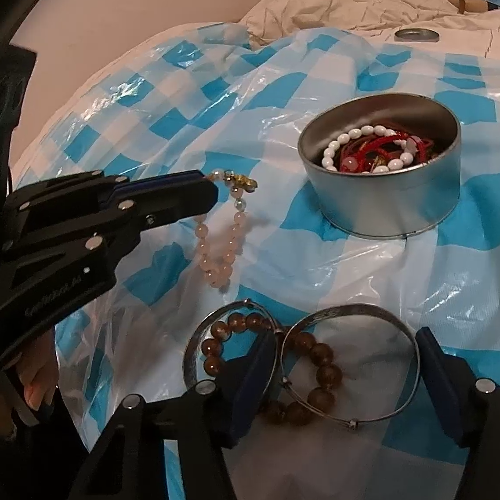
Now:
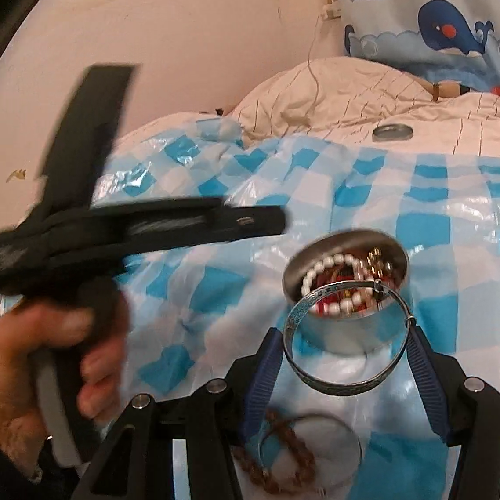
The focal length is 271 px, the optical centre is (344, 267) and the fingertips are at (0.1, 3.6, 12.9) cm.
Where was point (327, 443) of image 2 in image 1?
[362, 344]
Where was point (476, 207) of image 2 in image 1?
out of view
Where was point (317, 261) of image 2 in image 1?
[341, 133]
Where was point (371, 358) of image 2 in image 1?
[412, 242]
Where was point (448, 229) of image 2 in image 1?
[493, 110]
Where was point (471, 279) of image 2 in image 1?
out of view
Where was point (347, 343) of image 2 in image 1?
[381, 223]
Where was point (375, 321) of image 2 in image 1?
[418, 196]
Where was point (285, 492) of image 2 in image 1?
[297, 421]
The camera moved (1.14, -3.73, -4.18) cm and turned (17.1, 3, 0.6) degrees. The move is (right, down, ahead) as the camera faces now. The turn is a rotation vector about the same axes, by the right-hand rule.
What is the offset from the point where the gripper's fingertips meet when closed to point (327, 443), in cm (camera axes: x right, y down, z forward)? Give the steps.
Same point in image 1: (362, 344)
Lens distortion: too large to triangulate
Depth ≈ 14.7 cm
Right of the camera ≈ -1.1 cm
Down from the camera ≈ 11.2 cm
From the fingertips = (right, down, depth) − fingertips = (-1.1, 11.2, 14.7) − (0.1, 3.6, 12.9) = (-1.2, 7.6, 1.8) cm
Between the fingers? no
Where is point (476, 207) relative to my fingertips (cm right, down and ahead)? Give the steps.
Same point in image 1: out of view, so can't triangulate
Depth ≈ 28.0 cm
Right of the camera ≈ 15.2 cm
Down from the camera ≈ -6.9 cm
From the fingertips = (right, down, depth) − fingertips = (15.2, -6.9, 28.0) − (0.1, 3.6, 12.9) = (15.1, -10.5, 15.1) cm
Between the fingers? no
